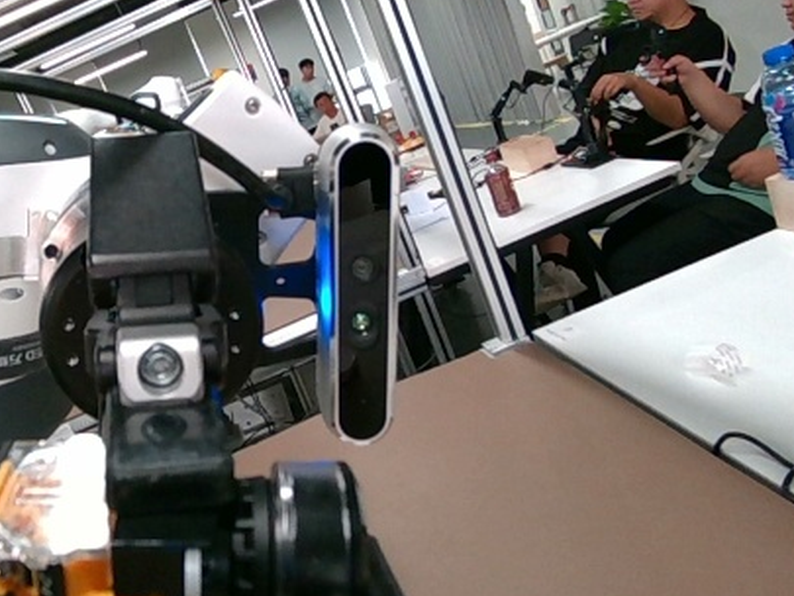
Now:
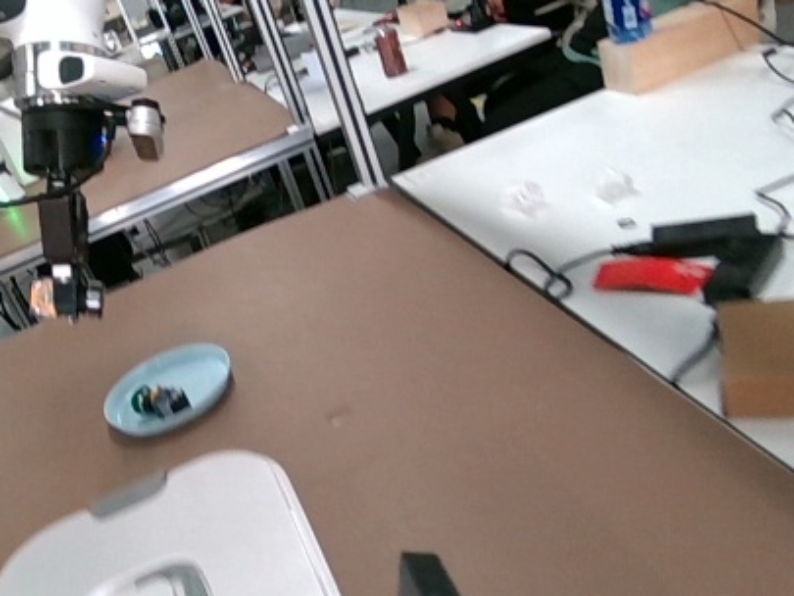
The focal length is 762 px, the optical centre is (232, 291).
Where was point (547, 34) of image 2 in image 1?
[677, 167]
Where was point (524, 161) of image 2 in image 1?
[699, 314]
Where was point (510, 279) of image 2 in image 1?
[732, 472]
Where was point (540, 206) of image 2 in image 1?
[738, 372]
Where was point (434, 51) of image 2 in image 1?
[546, 188]
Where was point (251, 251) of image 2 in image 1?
hidden
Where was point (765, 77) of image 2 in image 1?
out of view
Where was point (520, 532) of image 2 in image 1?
out of view
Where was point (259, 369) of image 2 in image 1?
[417, 578]
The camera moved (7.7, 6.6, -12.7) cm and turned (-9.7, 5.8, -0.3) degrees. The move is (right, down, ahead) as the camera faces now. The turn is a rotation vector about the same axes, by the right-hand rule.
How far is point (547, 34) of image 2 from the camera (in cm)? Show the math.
In image 1: (677, 167)
Lens distortion: small
Corrected for the turn = (677, 167) rotated by (9.7, -5.8, 0.3) degrees = (596, 42)
Disparity in x = 596 - 547 = 49 px
Pixels from centre = 596 - 232 = 364 px
Depth = (focal length × move right - pixels from centre × move ahead) / disparity = (762 × 7.7 - 364 × (-12.7)) / 49 = (5867.4 - (-4622.8)) / 49 = 10490.2 / 49 = 214.1 cm
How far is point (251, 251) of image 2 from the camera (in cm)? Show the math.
In image 1: hidden, so can't triangulate
Estimated depth ≈ 141.2 cm
